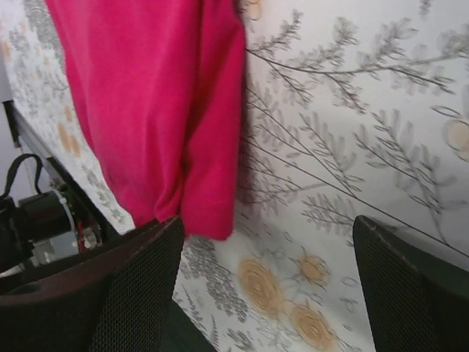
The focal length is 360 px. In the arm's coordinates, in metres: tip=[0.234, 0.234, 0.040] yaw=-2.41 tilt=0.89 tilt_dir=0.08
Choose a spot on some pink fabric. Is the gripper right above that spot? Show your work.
Pink fabric: at (152, 32)
Going straight down, the gripper lands at: (312, 202)
Offset right in the picture ≈ -0.076 m
Offset up in the picture ≈ 0.075 m
Picture right, in the arm's axes = (cos(yaw), sin(yaw)) = (cos(-2.41), sin(-2.41)) = (-0.744, -0.668)
Picture up, in the arm's axes = (-sin(yaw), cos(yaw)) = (0.668, -0.744)
Move = offset right × picture right + offset up × picture up = -0.076 × (-0.744, -0.668) + 0.075 × (0.668, -0.744) = (0.107, -0.005) m
New position = tip + move = (0.234, 0.234) + (0.107, -0.005) = (0.341, 0.229) m
Length of the move = √(0.107² + (-0.005)²) = 0.107 m
Lined up (within 0.02 m)? 0.107 ≥ 0.02, so no
